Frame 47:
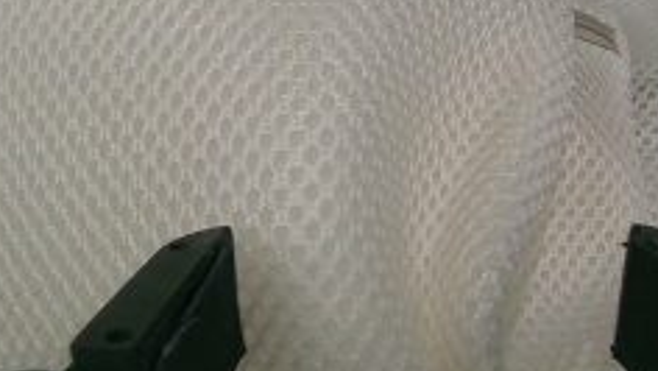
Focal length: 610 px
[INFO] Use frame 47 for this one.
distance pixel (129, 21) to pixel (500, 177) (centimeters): 9
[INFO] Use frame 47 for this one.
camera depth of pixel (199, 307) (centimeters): 8
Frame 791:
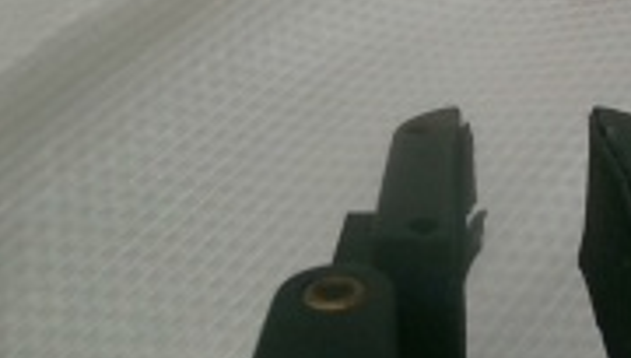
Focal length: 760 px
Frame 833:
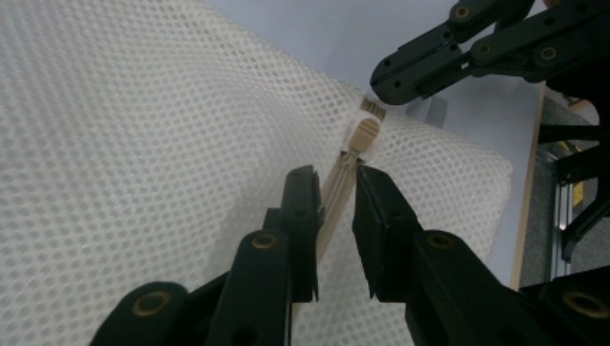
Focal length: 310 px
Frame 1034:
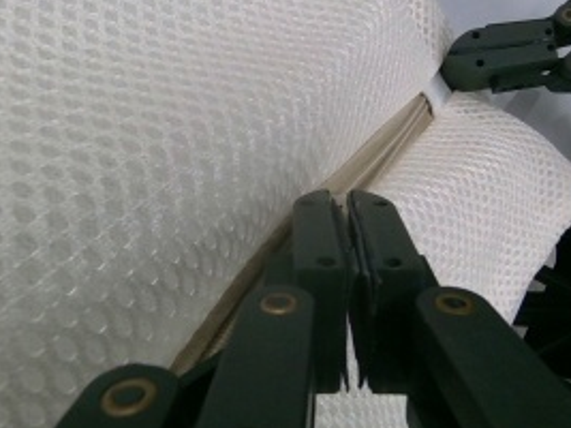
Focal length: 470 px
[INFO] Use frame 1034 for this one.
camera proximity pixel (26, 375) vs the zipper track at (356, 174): pixel (26, 375)
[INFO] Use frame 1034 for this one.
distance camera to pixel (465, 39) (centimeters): 18
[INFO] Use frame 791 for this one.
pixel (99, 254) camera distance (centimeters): 17
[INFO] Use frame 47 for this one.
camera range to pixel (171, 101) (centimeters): 13
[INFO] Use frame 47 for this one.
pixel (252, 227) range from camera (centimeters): 11
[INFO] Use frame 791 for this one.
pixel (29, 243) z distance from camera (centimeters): 17
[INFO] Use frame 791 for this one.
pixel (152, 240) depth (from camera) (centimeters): 17
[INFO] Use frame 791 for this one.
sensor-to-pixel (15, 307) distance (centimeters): 17
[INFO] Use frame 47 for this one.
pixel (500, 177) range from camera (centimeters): 13
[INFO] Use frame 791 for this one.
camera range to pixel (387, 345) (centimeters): 7
